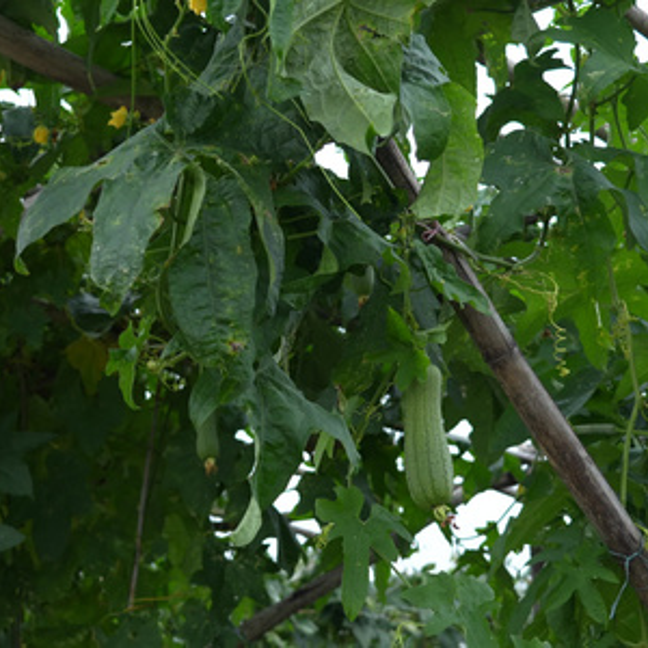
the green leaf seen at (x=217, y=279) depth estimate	2.34 metres.
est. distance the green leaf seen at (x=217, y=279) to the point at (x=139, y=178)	0.15 metres.
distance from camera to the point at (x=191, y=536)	4.06 metres.
